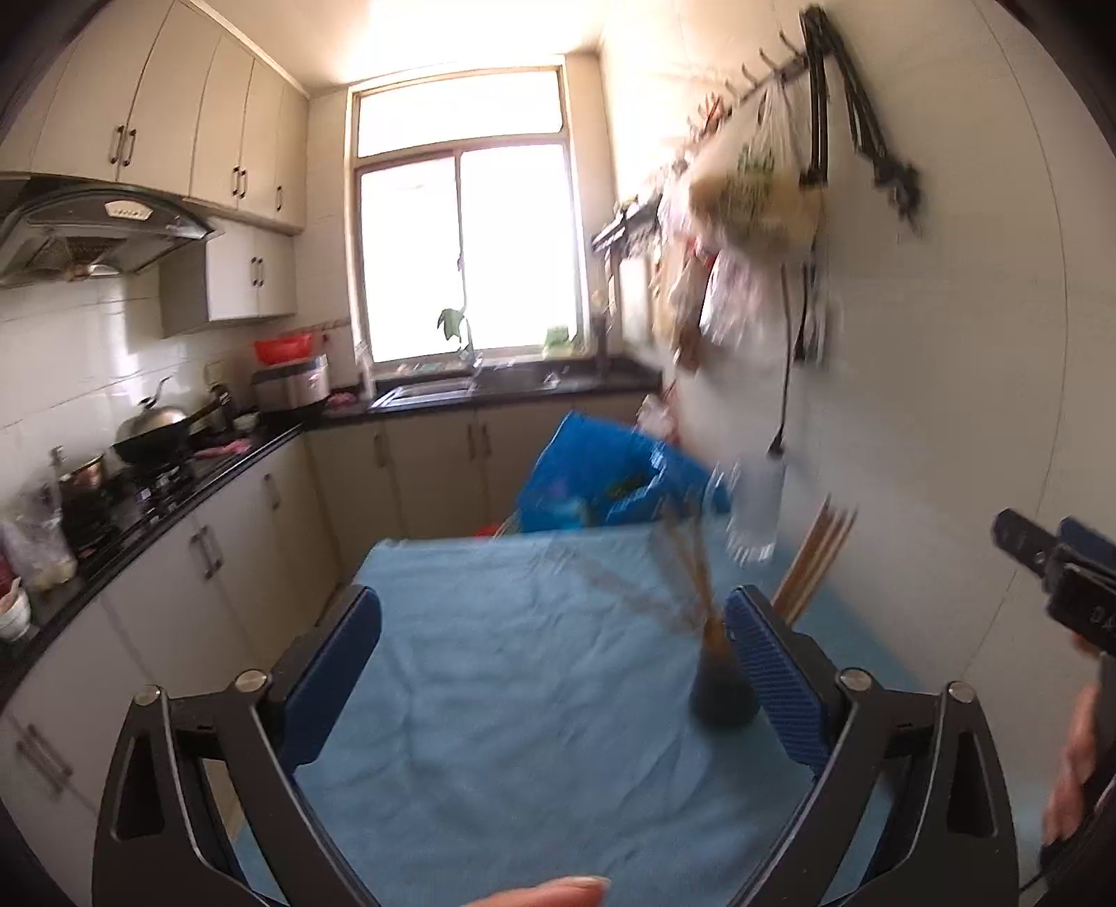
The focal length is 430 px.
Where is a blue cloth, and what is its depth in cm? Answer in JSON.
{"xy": [513, 738], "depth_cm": 35.2}
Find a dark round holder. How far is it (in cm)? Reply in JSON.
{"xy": [722, 697], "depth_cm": 31.5}
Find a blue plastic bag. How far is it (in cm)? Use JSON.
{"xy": [598, 474], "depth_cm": 98.8}
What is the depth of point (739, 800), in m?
0.258
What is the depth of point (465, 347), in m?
1.857
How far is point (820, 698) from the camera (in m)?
0.062
